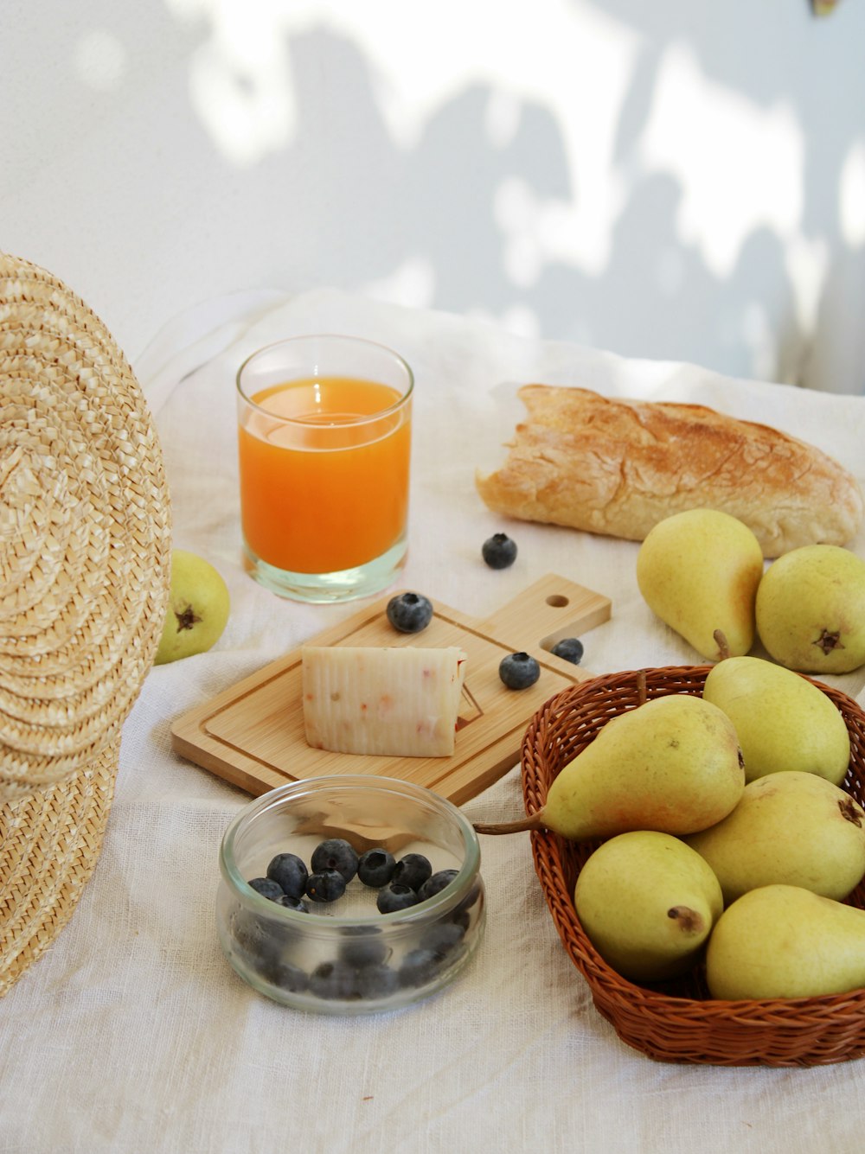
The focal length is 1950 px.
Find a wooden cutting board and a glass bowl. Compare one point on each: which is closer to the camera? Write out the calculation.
Wooden cutting board: at (483, 723), depth ~ 79.3 cm
Glass bowl: at (350, 923), depth ~ 64.1 cm
Compare the depths: 64.1 < 79.3
Answer: glass bowl
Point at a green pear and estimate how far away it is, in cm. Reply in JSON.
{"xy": [645, 774], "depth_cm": 66.5}
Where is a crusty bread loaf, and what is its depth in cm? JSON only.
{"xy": [667, 471], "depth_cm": 90.9}
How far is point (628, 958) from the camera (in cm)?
64.2
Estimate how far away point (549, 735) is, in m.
0.731
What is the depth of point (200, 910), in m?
0.699
